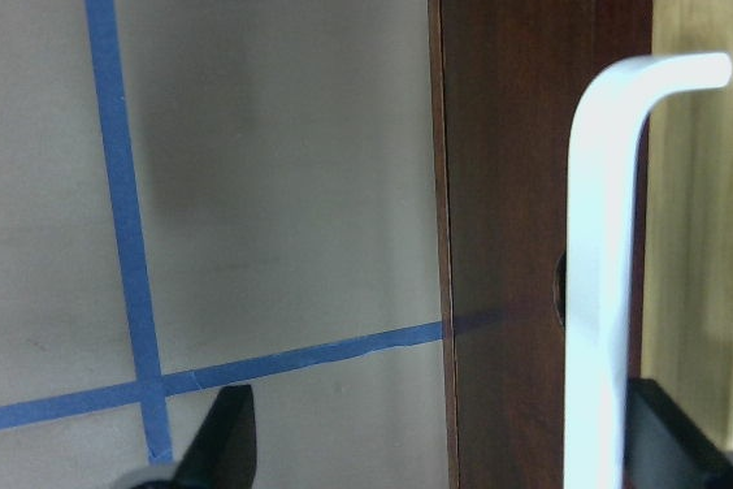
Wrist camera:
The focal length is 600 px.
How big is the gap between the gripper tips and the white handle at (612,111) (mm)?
I estimate 88 mm.
